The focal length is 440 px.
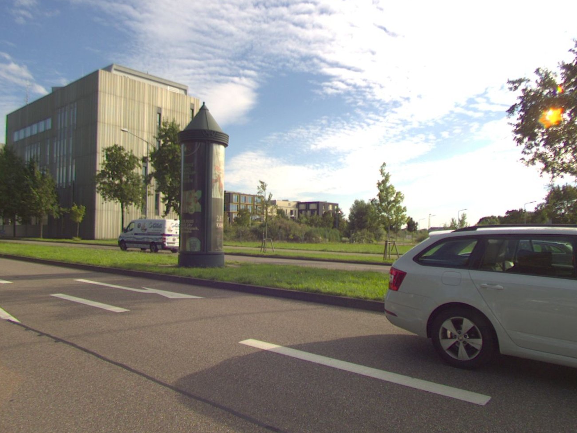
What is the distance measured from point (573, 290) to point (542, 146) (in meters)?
18.6

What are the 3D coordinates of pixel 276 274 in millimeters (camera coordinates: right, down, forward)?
(-343, 1504, 11846)

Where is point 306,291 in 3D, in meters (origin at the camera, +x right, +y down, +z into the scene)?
(0.36, 1.46, 8.94)

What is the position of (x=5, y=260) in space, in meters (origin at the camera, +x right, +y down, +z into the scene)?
(-12.91, 1.94, 19.90)

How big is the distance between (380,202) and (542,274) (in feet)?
64.8

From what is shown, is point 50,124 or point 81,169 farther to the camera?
point 50,124

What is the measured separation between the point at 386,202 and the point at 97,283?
1666 cm

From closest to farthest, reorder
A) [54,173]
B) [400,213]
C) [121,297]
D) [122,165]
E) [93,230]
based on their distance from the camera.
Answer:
1. [121,297]
2. [400,213]
3. [122,165]
4. [93,230]
5. [54,173]

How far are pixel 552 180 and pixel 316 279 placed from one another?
1731 centimetres

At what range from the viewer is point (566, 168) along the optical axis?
2087cm

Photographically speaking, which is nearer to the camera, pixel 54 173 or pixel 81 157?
pixel 81 157

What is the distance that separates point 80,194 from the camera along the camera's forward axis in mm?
64617

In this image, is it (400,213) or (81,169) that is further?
(81,169)

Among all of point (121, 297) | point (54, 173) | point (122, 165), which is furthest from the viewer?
point (54, 173)

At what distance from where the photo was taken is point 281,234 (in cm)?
6845

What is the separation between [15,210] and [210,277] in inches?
2321

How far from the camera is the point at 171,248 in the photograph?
28666mm

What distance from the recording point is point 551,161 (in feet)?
70.7

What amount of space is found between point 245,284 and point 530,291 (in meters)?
6.82

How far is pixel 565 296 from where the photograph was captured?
4062 mm

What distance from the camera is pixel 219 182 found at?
1456 cm

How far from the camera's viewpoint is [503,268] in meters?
4.57

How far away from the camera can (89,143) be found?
63240 millimetres
